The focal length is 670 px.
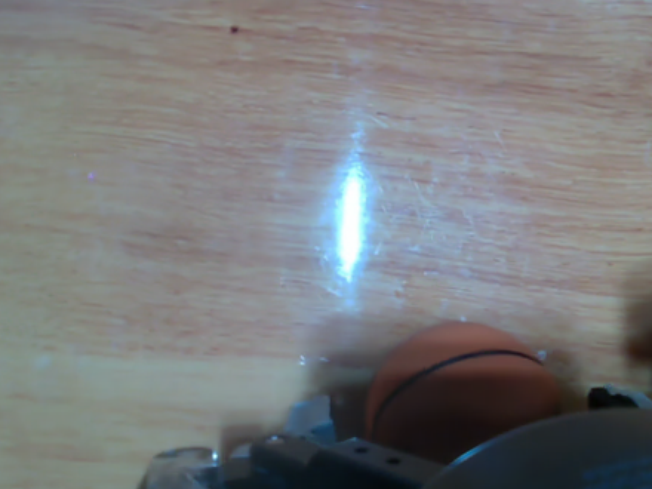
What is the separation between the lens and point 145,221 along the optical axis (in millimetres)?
248

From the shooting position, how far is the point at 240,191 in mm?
247

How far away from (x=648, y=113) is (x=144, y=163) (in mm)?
185

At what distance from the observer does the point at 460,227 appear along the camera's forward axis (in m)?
0.24

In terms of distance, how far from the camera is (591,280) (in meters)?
0.24

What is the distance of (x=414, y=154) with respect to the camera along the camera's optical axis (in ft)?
0.81

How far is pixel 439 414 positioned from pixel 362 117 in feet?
0.38

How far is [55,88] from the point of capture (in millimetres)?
253

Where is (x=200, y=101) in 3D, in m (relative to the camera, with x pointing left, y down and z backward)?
(0.046, -0.053, -0.251)

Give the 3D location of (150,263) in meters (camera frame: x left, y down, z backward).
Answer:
(0.064, 0.007, -0.247)

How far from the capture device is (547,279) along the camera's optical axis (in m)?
0.24

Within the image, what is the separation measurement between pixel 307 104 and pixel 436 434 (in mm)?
129

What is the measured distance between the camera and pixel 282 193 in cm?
24.7

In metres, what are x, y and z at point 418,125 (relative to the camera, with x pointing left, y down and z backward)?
(-0.034, -0.044, -0.247)

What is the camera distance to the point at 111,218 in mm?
249

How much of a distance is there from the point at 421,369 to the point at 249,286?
3.13 inches

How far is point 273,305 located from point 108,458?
80 millimetres

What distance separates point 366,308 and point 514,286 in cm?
5.4
